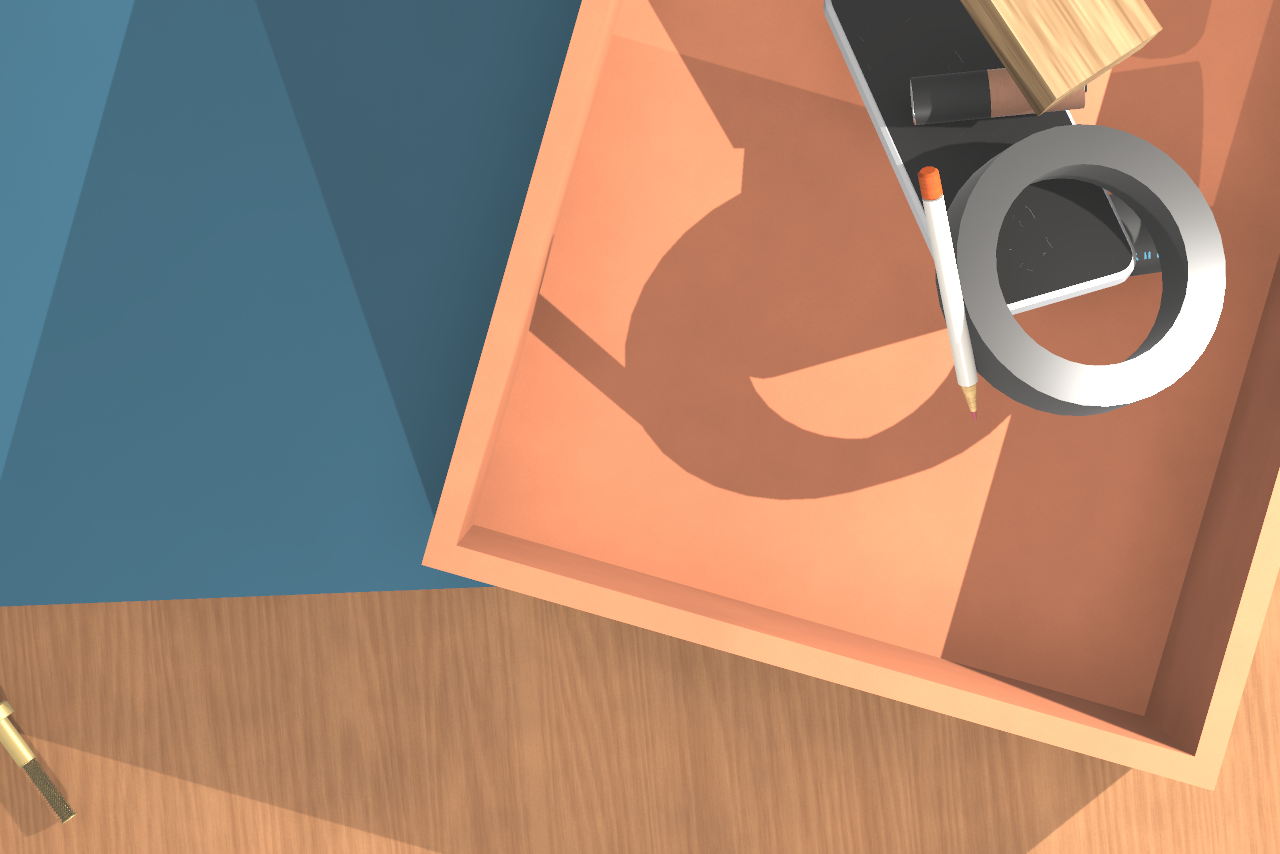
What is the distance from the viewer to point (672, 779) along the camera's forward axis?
127.7 centimetres

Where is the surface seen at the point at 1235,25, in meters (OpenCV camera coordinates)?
(0.237, -0.160, 1.262)

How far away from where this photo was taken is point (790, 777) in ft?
4.189

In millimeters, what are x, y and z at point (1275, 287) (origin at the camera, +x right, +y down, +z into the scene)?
(251, -55, 1254)

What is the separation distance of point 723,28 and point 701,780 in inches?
11.86

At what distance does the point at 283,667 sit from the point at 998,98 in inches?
14.32

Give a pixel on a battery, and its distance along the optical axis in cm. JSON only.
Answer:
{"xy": [975, 97], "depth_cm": 120.0}

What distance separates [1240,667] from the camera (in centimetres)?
115.4

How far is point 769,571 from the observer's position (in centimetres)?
127.0

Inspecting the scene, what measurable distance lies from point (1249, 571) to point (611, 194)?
0.296m

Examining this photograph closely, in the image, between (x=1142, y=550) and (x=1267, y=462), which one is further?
(x=1142, y=550)

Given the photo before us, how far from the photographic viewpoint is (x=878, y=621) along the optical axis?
4.169 ft

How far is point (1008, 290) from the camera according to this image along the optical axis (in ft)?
3.906

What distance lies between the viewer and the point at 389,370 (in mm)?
1270

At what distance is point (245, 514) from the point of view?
1272mm

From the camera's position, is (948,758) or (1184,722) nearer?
(1184,722)

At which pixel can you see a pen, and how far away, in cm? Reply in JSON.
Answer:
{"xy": [949, 283], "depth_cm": 115.1}

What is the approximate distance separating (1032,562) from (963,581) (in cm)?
2.9

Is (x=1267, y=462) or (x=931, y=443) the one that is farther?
(x=931, y=443)
